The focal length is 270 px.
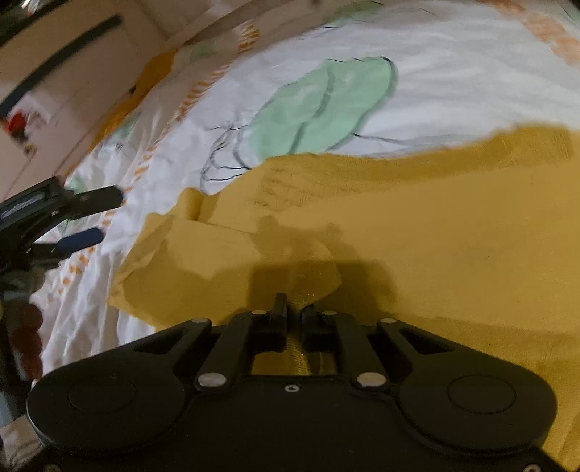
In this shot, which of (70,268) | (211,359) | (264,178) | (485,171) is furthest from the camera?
(70,268)

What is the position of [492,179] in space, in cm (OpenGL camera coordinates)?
(11.9, 3.5, -12.8)

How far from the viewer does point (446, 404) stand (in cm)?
4.2

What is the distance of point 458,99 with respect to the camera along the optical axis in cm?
18.6

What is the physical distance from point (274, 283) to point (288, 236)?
0.039 metres

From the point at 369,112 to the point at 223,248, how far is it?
18.6 cm

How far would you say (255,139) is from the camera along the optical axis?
1.076 feet

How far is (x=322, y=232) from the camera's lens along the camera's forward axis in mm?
172

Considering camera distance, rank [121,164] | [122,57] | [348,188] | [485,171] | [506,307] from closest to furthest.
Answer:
1. [506,307]
2. [485,171]
3. [348,188]
4. [121,164]
5. [122,57]

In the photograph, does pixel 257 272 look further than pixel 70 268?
No

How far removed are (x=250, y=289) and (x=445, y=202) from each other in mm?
123

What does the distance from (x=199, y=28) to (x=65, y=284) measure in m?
1.061

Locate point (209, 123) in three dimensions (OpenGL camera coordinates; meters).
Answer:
(-0.148, 0.201, -0.431)

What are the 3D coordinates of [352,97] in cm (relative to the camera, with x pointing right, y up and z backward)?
(6.6, 15.7, -26.9)

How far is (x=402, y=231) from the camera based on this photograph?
14.3 centimetres

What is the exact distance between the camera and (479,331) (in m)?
0.095

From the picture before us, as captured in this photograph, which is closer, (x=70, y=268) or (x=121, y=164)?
(x=70, y=268)

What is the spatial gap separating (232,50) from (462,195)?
38.25 inches

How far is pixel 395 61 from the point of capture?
0.888 feet

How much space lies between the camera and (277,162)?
25.2 cm

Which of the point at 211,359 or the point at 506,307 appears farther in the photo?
the point at 506,307

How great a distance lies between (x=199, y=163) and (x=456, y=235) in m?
0.334

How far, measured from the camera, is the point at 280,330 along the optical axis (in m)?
0.095
